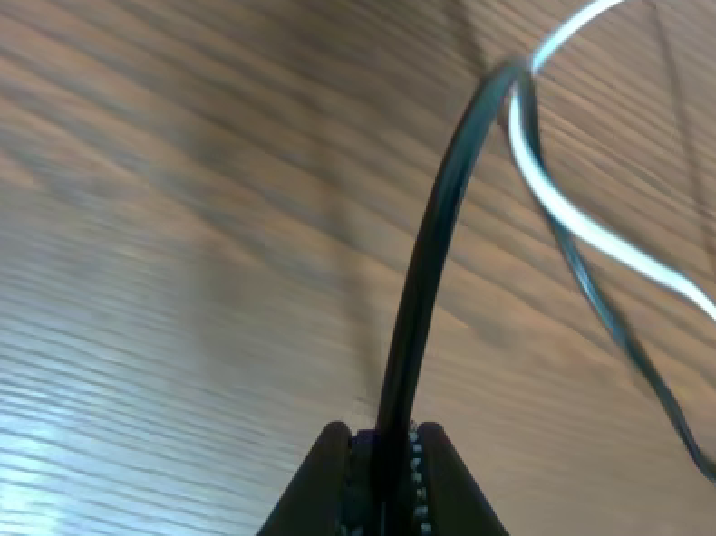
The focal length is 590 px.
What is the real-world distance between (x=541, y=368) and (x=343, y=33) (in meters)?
0.15

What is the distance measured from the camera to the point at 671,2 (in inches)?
10.01

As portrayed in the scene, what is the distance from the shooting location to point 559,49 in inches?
9.38

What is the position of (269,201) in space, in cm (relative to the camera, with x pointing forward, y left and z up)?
(20.7, 3.1, 2.3)

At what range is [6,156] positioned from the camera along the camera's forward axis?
0.602ft

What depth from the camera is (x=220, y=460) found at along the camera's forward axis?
0.21 metres

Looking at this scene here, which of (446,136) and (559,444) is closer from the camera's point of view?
(446,136)

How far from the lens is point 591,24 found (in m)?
0.24

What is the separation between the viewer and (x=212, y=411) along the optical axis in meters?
0.21

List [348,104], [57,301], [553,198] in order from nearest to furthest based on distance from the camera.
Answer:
1. [57,301]
2. [348,104]
3. [553,198]

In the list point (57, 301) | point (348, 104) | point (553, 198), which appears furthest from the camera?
point (553, 198)

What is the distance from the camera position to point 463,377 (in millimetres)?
233

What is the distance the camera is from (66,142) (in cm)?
18.8

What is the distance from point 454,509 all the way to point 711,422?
263 millimetres

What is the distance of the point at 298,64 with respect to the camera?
8.18 inches

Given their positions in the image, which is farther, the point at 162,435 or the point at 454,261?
the point at 454,261

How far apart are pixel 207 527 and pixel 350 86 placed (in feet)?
0.54

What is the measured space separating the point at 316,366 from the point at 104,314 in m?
0.07

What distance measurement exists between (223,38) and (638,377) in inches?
8.72

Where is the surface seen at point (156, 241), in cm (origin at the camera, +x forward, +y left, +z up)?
(19.7, 6.6, 0.9)

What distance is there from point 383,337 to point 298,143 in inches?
3.06

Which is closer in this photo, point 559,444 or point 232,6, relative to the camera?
point 232,6

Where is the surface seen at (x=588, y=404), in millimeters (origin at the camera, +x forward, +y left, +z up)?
(251, -100, -59)
